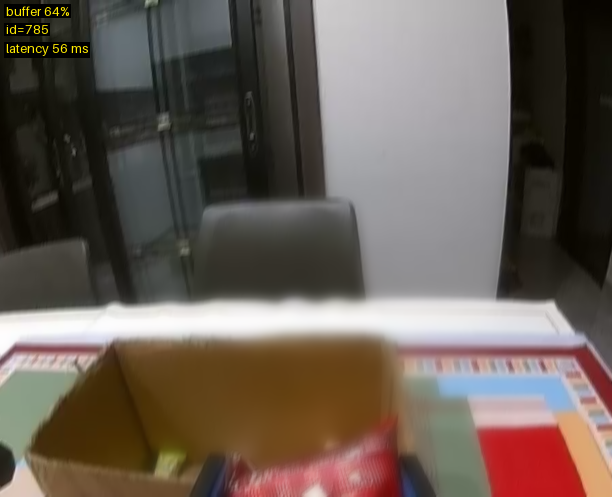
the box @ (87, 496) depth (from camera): 0.6 feet
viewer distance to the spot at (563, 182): 9.6 feet
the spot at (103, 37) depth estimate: 4.6 feet
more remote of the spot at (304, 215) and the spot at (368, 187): the spot at (368, 187)
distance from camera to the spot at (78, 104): 4.9 feet
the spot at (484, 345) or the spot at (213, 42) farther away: the spot at (213, 42)
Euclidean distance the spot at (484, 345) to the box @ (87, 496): 1.7 feet
